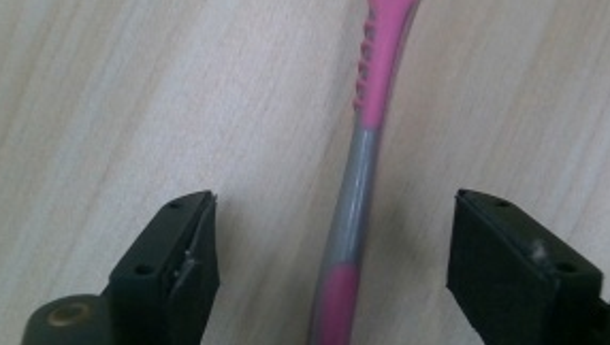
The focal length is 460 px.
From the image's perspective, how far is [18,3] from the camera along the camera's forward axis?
121mm

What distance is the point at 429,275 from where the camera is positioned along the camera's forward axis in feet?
0.394

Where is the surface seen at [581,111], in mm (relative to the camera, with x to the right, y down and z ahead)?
(74, -16, 127)

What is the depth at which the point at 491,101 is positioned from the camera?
0.412 ft

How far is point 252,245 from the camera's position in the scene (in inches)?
4.65

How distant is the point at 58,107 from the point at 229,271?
0.062 meters

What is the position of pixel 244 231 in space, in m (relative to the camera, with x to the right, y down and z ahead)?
(-0.016, 0.015, 0.118)

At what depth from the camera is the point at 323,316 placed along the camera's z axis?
4.42 inches

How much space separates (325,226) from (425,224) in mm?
26

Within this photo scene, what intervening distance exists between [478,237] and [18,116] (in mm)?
115

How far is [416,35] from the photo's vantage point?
126mm

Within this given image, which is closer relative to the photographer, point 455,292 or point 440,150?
point 455,292

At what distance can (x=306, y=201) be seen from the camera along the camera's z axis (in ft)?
0.394

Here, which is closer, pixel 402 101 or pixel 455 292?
pixel 455 292

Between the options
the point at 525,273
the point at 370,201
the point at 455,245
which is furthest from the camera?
the point at 370,201

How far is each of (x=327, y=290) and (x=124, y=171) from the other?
0.060 metres

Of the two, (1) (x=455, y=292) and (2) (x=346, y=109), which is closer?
(1) (x=455, y=292)

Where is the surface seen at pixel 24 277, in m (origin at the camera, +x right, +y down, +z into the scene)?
(-0.072, 0.027, 0.114)

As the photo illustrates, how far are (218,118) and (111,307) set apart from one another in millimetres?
66

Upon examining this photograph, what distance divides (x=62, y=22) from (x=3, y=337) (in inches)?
3.27

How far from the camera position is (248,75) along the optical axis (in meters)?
0.123

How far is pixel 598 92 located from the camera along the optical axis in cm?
12.7

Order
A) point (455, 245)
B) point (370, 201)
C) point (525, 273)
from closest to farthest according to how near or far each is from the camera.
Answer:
point (525, 273), point (455, 245), point (370, 201)
